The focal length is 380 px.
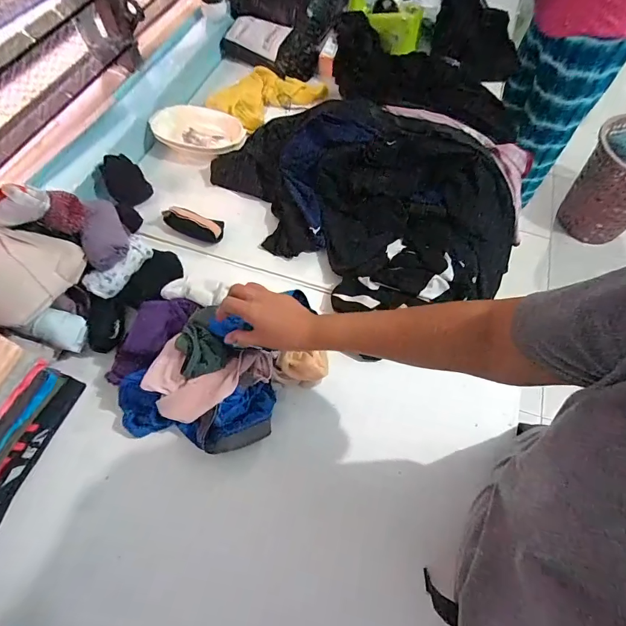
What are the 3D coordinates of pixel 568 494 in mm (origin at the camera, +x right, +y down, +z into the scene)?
(173, 122, 247)

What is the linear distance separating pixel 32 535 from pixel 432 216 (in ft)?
2.490

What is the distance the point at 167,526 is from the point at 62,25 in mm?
871

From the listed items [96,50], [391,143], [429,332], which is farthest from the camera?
[96,50]

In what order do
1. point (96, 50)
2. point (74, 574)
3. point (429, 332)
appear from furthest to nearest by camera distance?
point (96, 50), point (74, 574), point (429, 332)

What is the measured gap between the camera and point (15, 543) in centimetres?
49.6

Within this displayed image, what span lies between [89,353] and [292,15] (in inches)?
35.00

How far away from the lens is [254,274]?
0.679 m

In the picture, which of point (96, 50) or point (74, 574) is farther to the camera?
point (96, 50)

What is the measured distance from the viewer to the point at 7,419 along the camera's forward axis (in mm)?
468

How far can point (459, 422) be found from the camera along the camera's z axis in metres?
0.550

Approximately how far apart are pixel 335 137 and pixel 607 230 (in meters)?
1.382

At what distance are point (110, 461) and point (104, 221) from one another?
0.347 meters

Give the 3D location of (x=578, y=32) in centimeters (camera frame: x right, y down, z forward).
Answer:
(65.0, -68.7, 91.1)

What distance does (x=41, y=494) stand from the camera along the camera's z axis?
0.522m

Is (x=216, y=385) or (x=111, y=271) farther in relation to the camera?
(x=111, y=271)

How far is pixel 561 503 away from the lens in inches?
9.84

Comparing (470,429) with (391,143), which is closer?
(470,429)

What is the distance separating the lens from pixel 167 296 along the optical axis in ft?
1.988

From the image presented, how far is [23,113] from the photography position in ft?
2.339

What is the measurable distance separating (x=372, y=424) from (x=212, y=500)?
0.245 meters

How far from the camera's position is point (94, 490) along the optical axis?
1.726ft

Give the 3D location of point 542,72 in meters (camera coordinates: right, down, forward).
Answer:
(0.628, -0.656, 1.019)
